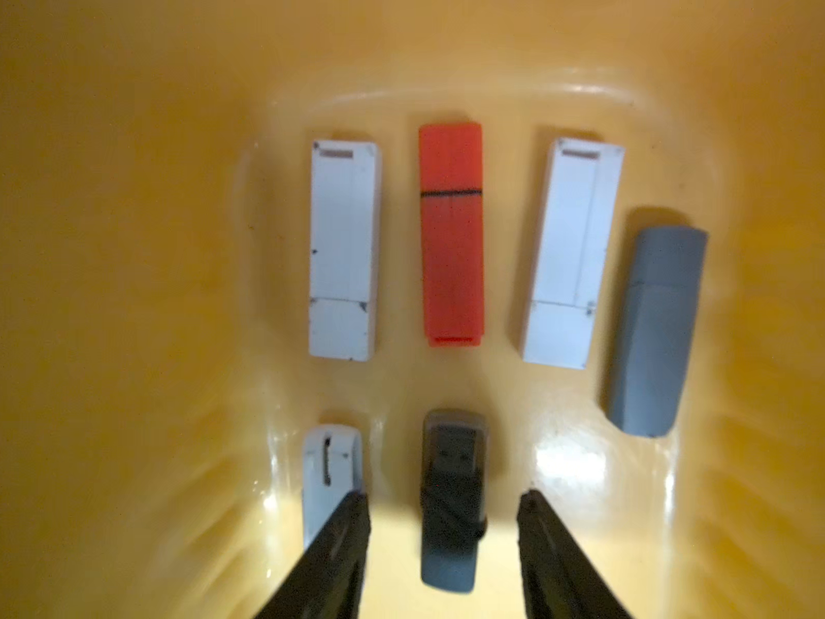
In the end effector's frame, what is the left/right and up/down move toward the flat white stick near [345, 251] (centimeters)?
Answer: left by 2.9, up by 5.9
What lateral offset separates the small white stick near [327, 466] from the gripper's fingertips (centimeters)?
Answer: left by 3.7
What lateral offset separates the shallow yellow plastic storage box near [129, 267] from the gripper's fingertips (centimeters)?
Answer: left by 7.1
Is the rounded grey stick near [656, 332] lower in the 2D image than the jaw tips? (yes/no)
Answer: no
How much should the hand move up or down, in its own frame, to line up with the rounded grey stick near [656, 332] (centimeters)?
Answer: up by 4.0
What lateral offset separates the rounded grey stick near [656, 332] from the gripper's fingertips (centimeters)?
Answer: right by 5.6
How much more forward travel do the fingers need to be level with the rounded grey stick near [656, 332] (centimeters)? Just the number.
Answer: 2.0
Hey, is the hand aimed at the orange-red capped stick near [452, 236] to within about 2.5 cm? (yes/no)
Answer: no
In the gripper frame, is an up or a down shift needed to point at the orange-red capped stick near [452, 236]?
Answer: up
